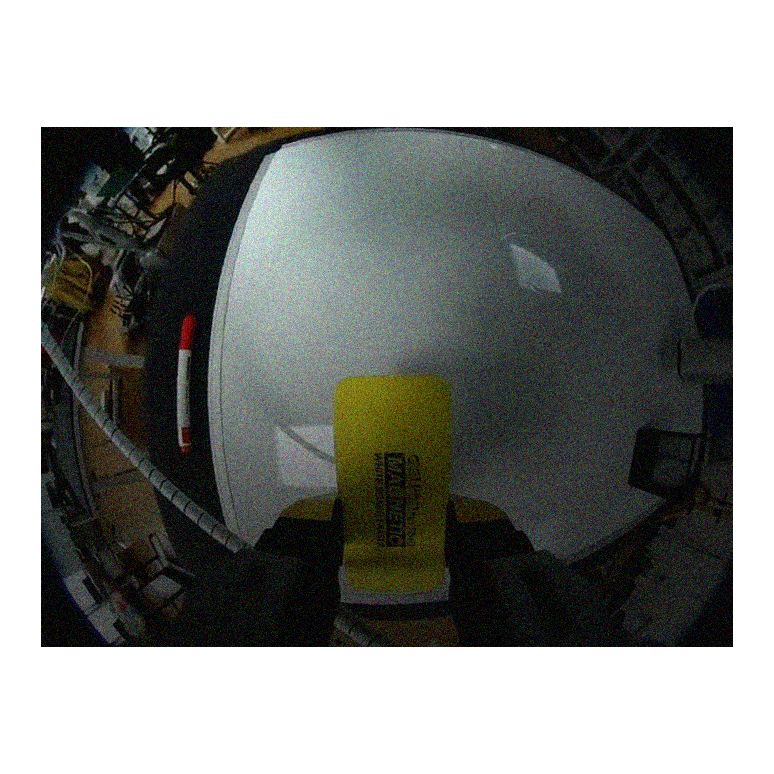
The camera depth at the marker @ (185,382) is 184 mm.
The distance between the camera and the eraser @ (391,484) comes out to 88 mm.
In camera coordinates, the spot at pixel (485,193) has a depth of 187 mm.
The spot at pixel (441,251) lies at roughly 184 mm from the camera.
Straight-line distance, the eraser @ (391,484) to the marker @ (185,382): 233 mm.
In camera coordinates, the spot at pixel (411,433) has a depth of 91 mm.
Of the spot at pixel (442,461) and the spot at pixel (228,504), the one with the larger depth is the spot at pixel (228,504).
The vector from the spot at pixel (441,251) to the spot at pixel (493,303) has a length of 64 mm.
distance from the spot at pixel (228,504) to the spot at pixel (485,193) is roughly 421 mm
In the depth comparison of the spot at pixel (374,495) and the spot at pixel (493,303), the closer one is the spot at pixel (374,495).
